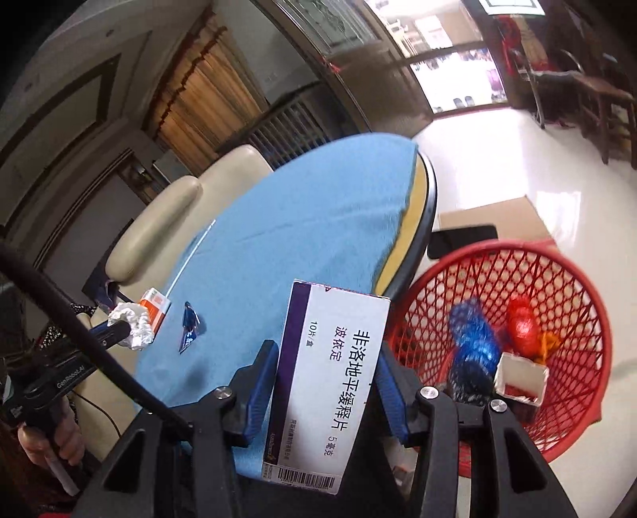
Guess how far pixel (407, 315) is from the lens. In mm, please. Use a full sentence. Pixel (407, 315) is at a depth of 252 mm.
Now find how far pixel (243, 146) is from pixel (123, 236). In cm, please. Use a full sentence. The vector from pixel (123, 236) to pixel (243, 146) has a length of 71.7 cm.
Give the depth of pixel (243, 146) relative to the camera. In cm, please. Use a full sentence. The depth of pixel (243, 146) is 104.5 cm.
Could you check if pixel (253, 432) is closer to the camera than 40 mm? No
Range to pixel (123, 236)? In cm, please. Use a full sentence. The z-distance from the camera to pixel (123, 236) is 68.5 cm.
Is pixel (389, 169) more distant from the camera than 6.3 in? Yes
